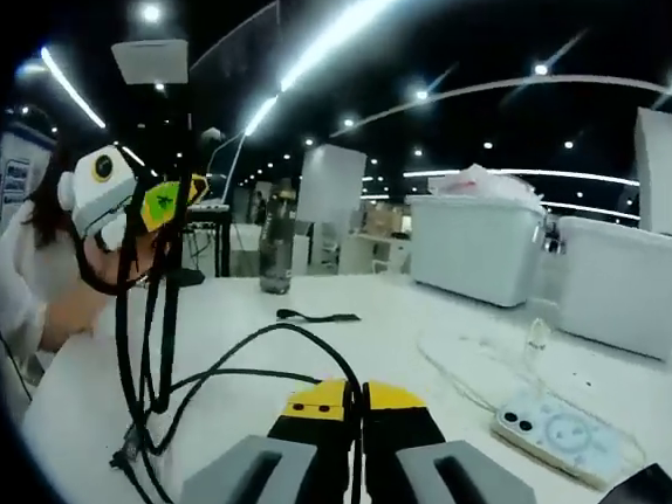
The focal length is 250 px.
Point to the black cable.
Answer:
[146, 332]

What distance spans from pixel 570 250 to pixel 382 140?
5.160m

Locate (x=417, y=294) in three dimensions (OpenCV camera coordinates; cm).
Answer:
(21.7, 11.3, 63.0)

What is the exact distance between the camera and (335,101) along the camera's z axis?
11.619 feet

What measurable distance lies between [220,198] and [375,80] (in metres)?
3.174

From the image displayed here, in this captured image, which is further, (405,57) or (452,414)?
(405,57)

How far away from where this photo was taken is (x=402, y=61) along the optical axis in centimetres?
226.8

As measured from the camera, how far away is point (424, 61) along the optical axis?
2151 mm

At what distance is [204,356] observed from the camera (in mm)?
246

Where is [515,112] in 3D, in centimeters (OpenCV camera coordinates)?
(252.4, -209.6, 246.0)

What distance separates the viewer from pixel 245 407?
0.584 ft

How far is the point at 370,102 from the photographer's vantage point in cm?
338.9

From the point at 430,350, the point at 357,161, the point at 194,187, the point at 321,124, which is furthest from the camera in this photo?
the point at 357,161

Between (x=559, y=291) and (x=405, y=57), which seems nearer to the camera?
(x=559, y=291)

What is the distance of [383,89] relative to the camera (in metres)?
2.975

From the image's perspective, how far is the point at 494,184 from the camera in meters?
0.530

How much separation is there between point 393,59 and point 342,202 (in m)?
3.320

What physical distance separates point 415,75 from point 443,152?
2.528 metres
